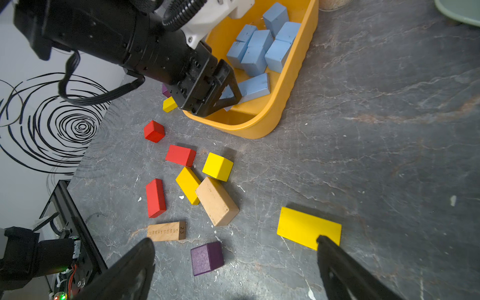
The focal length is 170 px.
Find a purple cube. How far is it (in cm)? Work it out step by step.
Position in the image: (206, 258)
Endpoints: (191, 262), (222, 253)
Apparent size = sqrt((222 - 191)**2 + (262 - 253)**2) = 32 px
Actual size ~ 4.0 cm
Distance from the camera = focal length * actual size / apparent size = 170 * 4.0 / 32 = 21.2 cm
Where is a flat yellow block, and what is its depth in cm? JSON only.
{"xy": [304, 225], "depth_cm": 18.0}
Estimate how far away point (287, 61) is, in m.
0.193
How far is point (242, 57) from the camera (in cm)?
28.5
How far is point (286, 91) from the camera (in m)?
0.216
